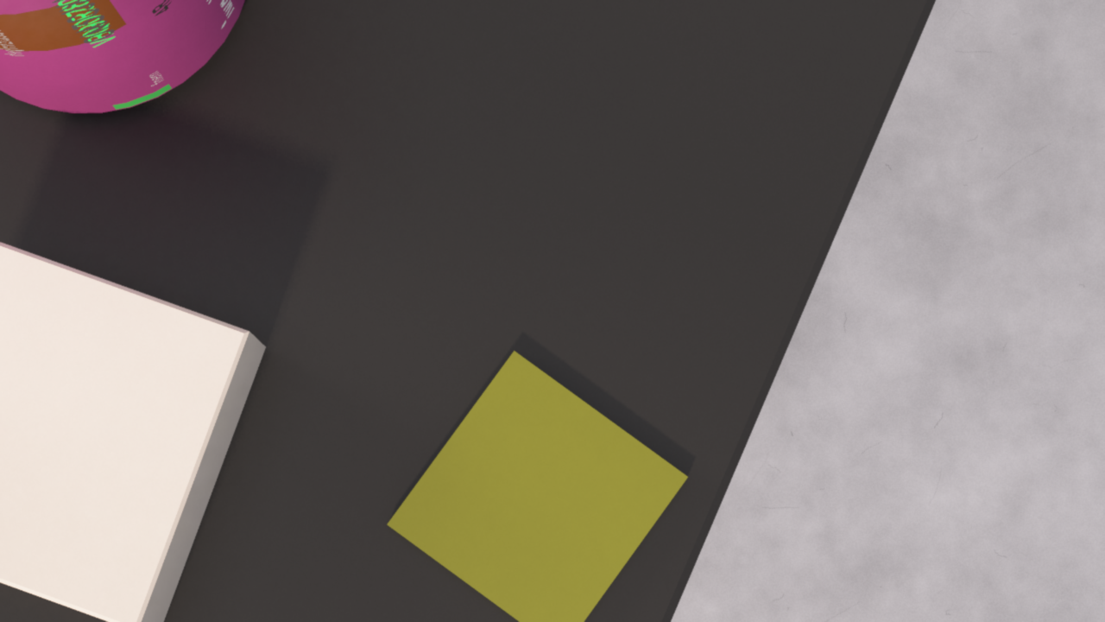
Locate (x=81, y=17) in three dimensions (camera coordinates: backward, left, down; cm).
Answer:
(-49.8, 8.9, -5.5)

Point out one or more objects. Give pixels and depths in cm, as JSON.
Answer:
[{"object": "tile", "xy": [537, 498], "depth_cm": 57.4}]

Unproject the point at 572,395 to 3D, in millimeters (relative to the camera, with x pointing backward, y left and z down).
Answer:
(-576, -4, 18)

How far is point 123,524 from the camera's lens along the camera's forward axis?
1.779ft

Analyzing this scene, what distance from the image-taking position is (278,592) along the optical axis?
0.575 metres

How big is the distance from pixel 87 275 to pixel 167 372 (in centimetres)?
2.7

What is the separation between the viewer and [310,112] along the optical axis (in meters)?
0.587

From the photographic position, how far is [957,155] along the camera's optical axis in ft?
4.936

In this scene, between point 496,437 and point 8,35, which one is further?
point 496,437

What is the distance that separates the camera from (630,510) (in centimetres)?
57.3

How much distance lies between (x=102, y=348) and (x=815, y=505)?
97.1 centimetres

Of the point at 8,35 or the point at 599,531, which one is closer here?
the point at 8,35

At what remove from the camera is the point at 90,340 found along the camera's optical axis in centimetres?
54.6

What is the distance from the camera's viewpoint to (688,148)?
58.6 centimetres

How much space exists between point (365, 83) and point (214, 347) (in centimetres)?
7.7

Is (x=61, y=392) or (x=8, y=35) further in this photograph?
(x=61, y=392)

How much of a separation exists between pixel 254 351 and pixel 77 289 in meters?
0.041

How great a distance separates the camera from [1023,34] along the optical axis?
151.3cm
